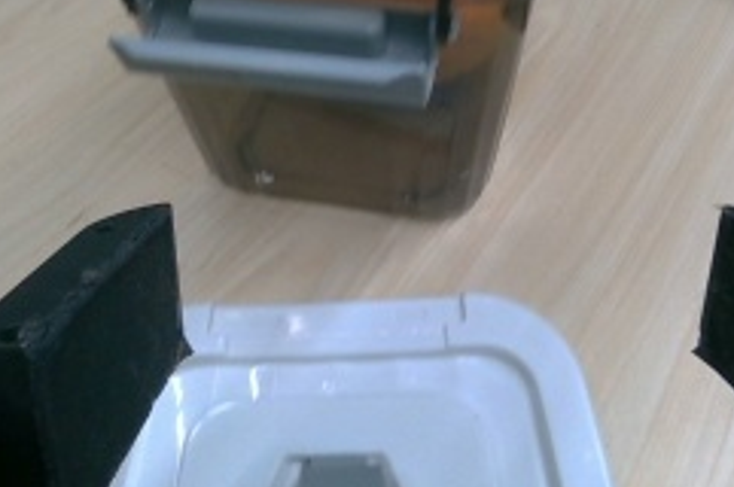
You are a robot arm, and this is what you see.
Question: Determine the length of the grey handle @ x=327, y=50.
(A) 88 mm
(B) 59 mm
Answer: A

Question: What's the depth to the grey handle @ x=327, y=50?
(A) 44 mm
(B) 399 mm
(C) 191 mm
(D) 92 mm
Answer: C

